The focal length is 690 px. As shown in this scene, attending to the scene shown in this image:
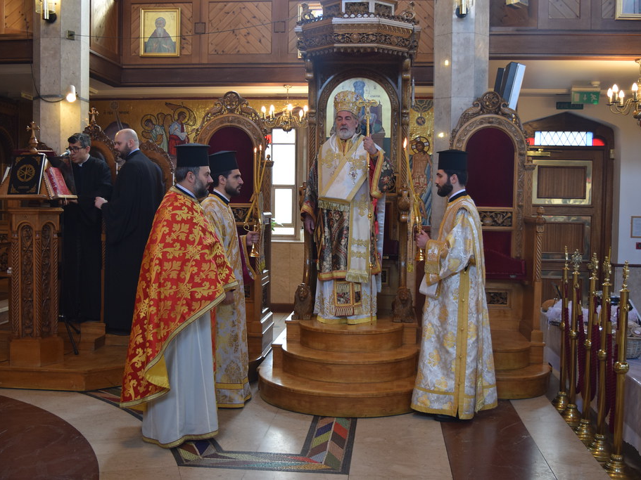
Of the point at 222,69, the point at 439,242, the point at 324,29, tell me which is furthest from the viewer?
the point at 222,69

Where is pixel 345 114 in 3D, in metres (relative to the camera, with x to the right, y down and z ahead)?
(0.21, -1.06, 5.79)

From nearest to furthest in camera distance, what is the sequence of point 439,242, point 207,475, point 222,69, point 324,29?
point 207,475 → point 439,242 → point 324,29 → point 222,69

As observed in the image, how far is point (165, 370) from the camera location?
4.16 meters

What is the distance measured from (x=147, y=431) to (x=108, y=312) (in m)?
2.33

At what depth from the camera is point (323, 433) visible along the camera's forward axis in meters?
4.77

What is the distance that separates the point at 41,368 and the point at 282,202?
6709 millimetres

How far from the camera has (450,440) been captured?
15.4 ft

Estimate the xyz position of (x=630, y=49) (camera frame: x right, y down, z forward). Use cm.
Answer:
(412, -253, 921)

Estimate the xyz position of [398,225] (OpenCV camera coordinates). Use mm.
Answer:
(739, -140, 6537)

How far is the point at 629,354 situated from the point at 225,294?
3.04 metres

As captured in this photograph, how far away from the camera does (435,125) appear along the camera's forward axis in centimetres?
788

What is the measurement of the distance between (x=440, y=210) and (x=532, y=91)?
15.5 feet

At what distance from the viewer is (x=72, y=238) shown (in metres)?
6.69

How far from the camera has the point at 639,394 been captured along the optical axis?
14.6 feet

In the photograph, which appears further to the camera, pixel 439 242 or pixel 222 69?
pixel 222 69

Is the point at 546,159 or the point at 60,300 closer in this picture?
the point at 60,300

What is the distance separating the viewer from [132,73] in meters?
10.5

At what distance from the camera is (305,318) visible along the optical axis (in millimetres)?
6050

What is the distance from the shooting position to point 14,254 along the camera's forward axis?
5.50m

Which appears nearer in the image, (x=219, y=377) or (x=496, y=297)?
(x=219, y=377)

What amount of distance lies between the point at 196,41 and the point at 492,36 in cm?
439

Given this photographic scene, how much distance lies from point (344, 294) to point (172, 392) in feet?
6.83
